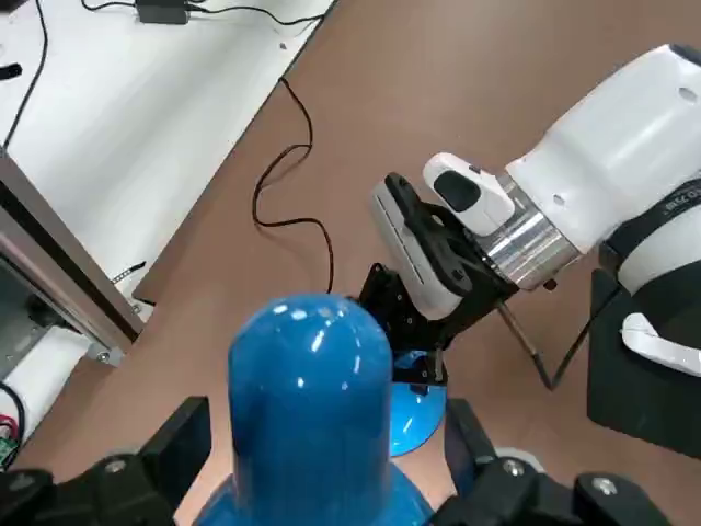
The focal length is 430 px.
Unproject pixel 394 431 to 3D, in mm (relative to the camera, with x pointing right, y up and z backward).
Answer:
(42, -161, -422)

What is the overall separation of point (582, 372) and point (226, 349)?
398 mm

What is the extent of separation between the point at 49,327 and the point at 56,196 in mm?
199

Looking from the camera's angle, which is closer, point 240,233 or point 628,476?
point 628,476

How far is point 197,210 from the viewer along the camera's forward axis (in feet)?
1.837

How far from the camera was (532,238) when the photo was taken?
289 mm

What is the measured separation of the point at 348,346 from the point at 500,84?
0.764 metres

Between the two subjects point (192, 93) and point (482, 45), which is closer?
point (192, 93)

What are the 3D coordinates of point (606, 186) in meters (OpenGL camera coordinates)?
(0.160, 0.052, -0.266)

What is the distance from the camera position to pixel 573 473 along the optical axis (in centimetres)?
42.0

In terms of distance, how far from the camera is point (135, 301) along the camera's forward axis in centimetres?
48.2

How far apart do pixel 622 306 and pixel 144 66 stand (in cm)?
82.3

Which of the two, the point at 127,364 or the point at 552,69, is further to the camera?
the point at 552,69

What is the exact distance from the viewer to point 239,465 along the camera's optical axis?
13.5 cm

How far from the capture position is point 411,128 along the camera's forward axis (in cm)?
67.3

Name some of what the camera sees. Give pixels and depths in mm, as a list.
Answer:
- shade [309, 400]: 118 mm

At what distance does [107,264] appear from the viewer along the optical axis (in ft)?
1.680

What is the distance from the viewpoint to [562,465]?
0.423 meters
